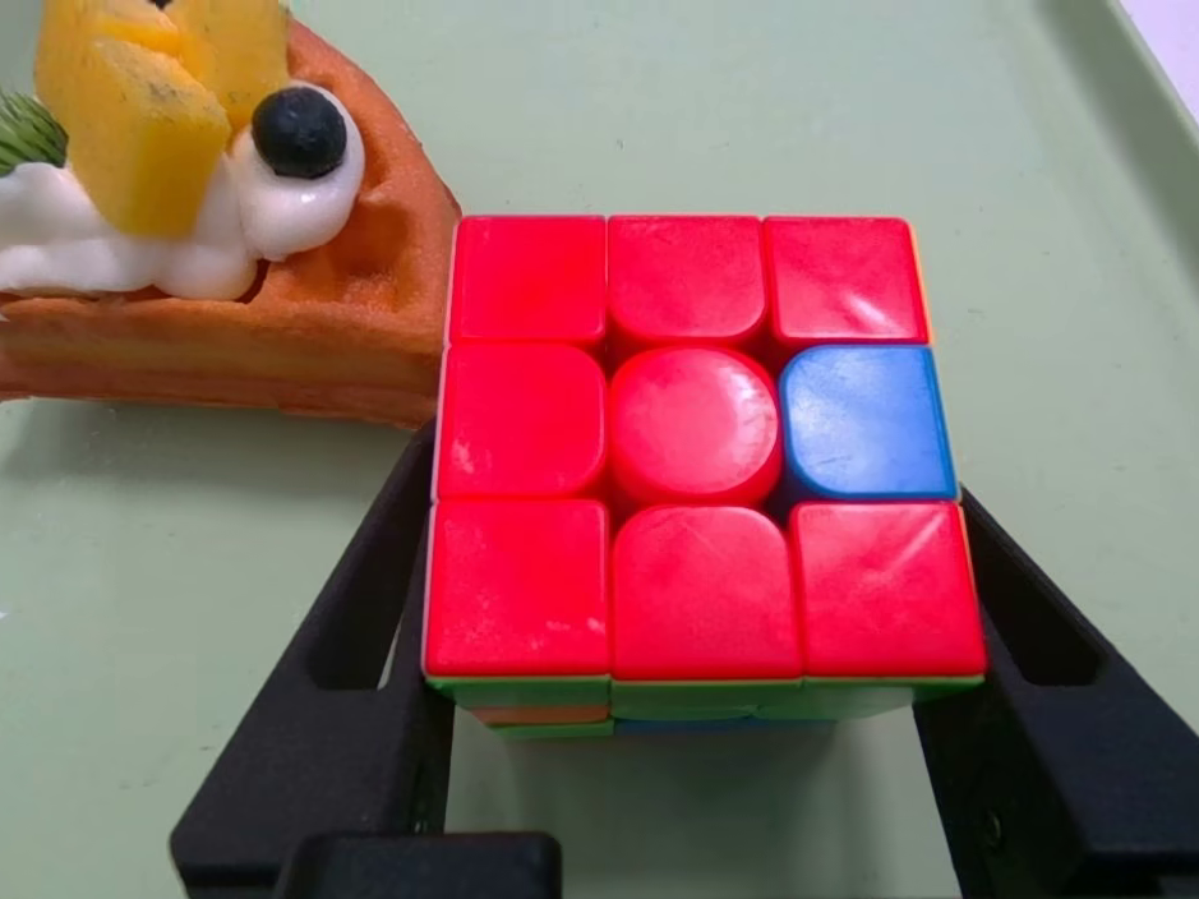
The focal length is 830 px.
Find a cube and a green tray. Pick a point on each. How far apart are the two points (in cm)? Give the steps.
Cube: pixel (697, 460), depth ≈ 9.2 cm
Green tray: pixel (107, 637), depth ≈ 14.3 cm
Difference across the image ≈ 10.2 cm
Depth difference = 14.3 − 9.2 = 5.1 cm
Straight-line distance = √(difference across the image² + depth difference²) = √(10.2² + 5.1²) = 11.4 cm
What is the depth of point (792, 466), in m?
0.093
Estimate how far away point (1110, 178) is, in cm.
17.5
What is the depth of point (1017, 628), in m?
0.099
